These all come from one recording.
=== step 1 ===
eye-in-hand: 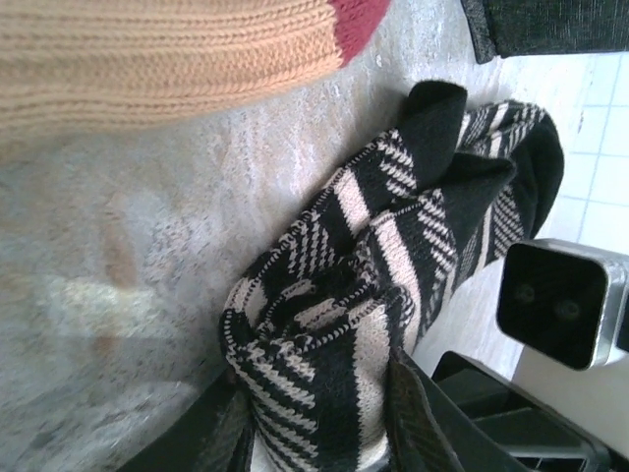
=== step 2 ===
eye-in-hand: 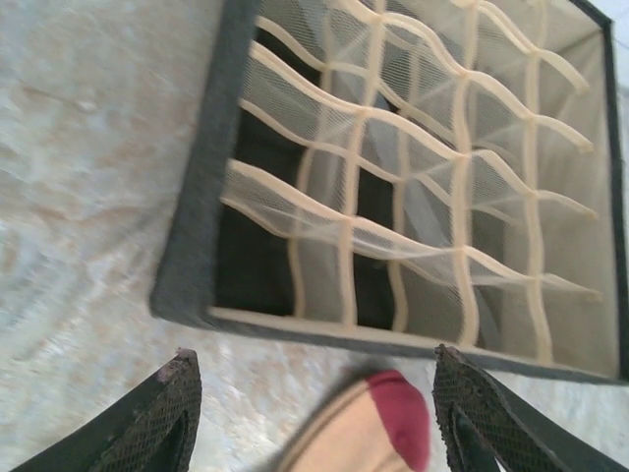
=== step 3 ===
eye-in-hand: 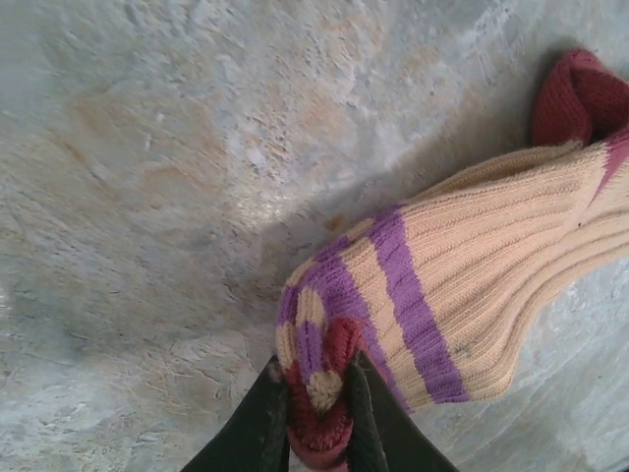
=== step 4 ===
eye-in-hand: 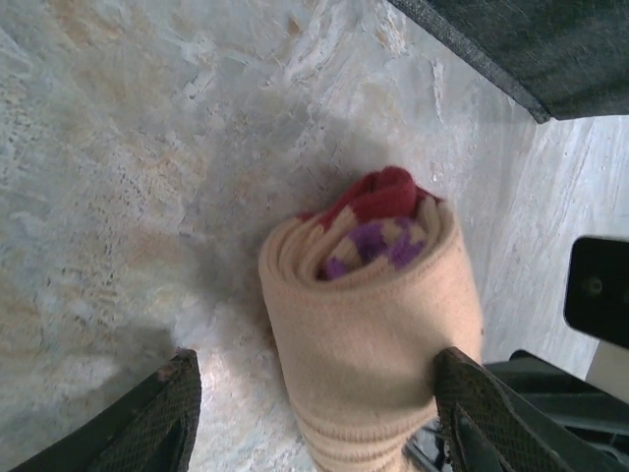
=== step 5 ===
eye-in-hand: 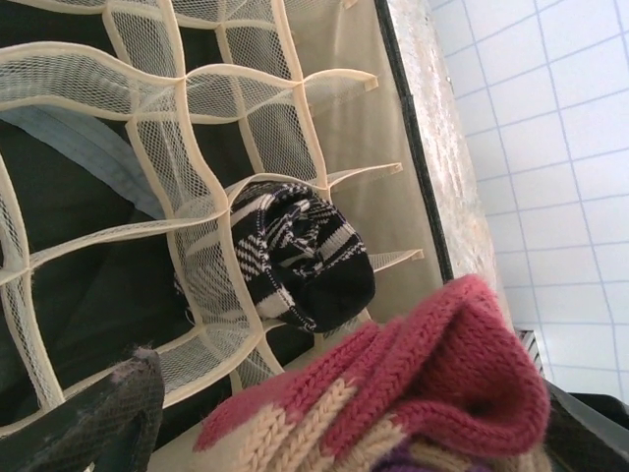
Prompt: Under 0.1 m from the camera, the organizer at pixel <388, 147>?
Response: no

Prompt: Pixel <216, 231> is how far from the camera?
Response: 0.185 m

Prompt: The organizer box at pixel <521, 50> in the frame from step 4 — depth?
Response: 0.161 m

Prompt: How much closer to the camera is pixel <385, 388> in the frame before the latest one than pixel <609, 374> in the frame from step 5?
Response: 0.539 m

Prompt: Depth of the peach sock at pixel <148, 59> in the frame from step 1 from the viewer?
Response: 0.051 m

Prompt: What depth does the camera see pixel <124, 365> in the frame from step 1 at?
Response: 0.071 m

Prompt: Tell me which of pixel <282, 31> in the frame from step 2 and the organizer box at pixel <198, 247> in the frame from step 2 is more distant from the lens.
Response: pixel <282, 31> in the frame from step 2

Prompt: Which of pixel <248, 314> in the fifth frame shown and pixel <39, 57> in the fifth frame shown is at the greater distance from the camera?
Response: pixel <248, 314> in the fifth frame shown

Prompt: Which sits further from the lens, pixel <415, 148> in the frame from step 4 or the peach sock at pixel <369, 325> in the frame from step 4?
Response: pixel <415, 148> in the frame from step 4

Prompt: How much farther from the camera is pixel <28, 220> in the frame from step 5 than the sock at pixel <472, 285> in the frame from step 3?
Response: 0.058 m

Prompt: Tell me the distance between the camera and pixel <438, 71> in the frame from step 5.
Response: 0.553 m

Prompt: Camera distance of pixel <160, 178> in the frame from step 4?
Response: 0.089 m

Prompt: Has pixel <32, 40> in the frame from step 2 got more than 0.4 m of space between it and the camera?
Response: no

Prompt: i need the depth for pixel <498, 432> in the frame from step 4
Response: 0.063 m

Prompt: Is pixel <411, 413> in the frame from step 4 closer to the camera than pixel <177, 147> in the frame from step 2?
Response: yes

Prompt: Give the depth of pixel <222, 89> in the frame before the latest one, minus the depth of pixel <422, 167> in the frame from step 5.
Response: -0.180 m

